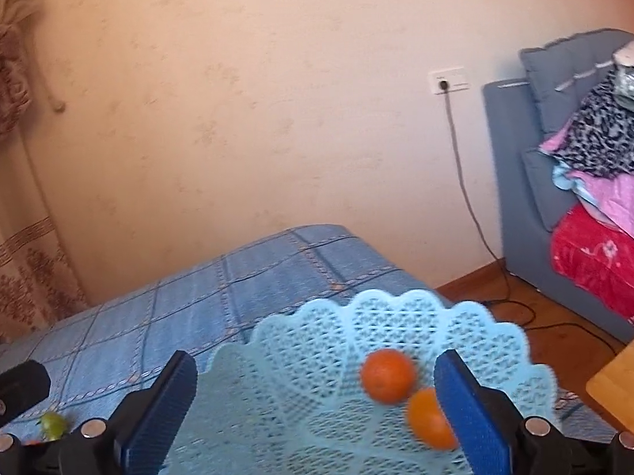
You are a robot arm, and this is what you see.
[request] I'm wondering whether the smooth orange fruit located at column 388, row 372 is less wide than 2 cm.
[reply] nope
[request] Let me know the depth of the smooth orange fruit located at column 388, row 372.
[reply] Measured from the camera, the smooth orange fruit located at column 388, row 372 is 218 mm away.
